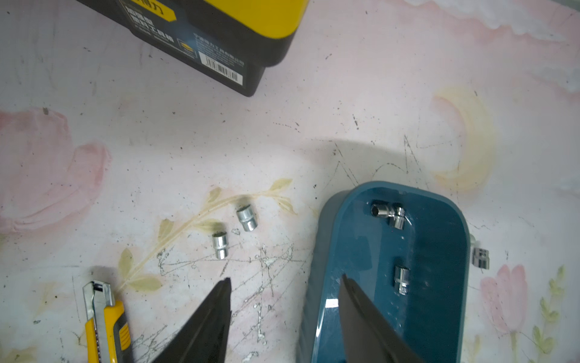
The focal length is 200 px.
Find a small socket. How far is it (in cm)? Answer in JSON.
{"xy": [246, 216], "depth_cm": 21.3}
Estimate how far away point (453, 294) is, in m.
0.22
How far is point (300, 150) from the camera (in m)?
0.25
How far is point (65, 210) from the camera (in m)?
0.19
